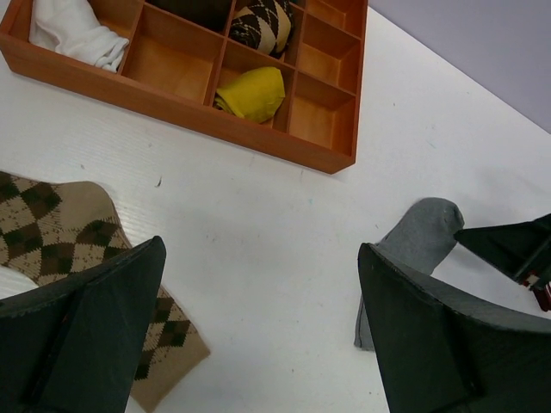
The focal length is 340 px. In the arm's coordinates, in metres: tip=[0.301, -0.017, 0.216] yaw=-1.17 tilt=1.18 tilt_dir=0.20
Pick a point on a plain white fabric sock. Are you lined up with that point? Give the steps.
Plain white fabric sock: at (65, 27)
Going straight down, the gripper lands at: (177, 273)
Gap right in the image ≈ -0.121 m
Gap up in the image ≈ 0.201 m
Image right, in the arm's axes = (cos(yaw), sin(yaw)) = (cos(-1.17), sin(-1.17)) = (0.390, -0.921)
Image up, in the arm's axes = (-sin(yaw), cos(yaw)) = (0.921, 0.390)
Move = gap right × image right + gap up × image up = -0.121 × (0.390, -0.921) + 0.201 × (0.921, 0.390) = (0.138, 0.190) m
Goal = tip + move = (0.301, -0.017) + (0.138, 0.190) = (0.439, 0.173) m
Length of the move = √(0.138² + 0.190²) = 0.235 m
Lined up (within 0.02 m)? 0.235 ≥ 0.02, so no
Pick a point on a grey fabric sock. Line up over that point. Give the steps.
Grey fabric sock: at (422, 240)
Going straight down, the gripper lands at: (177, 273)
Gap right in the image ≈ 0.331 m
Gap up in the image ≈ 0.058 m
Image right, in the arm's axes = (cos(yaw), sin(yaw)) = (cos(-1.17), sin(-1.17)) = (0.390, -0.921)
Image up, in the arm's axes = (-sin(yaw), cos(yaw)) = (0.921, 0.390)
Move = gap right × image right + gap up × image up = 0.331 × (0.390, -0.921) + 0.058 × (0.921, 0.390) = (0.183, -0.282) m
Goal = tip + move = (0.301, -0.017) + (0.183, -0.282) = (0.484, -0.299) m
Length of the move = √(0.183² + (-0.282)²) = 0.336 m
Lined up before moving (within 0.02 m)? 0.336 ≥ 0.02, so no
